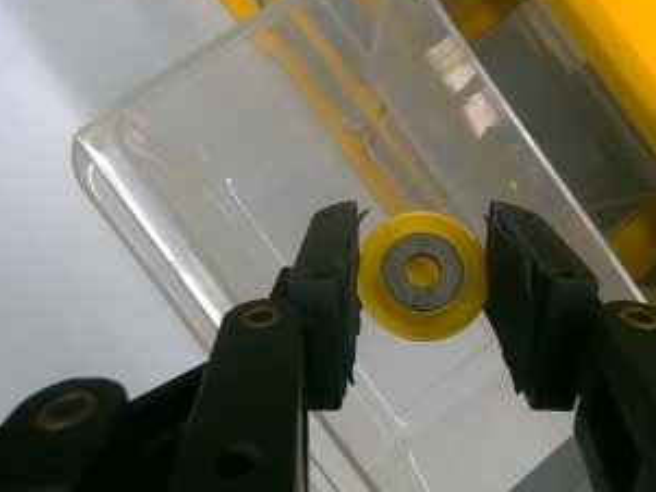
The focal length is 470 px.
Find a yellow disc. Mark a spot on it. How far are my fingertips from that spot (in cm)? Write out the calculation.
Where the fingertips would meet: pixel (422, 267), depth ≈ 11.2 cm
Yellow disc: pixel (421, 284), depth ≈ 9.1 cm
Ahead = object depth - fingertip depth = 9.1 - 11.2 = -2.1 cm
Right of the fingertips ≈ -0.2 cm
Down from the fingertips ≈ 0.2 cm
Distance = √(ahead² + right² + down²) = √((-2.1)² + (-0.2)² + 0.2²) = 2.1 cm
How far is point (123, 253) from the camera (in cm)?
36.2
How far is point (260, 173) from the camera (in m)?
0.378
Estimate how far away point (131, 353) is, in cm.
36.0
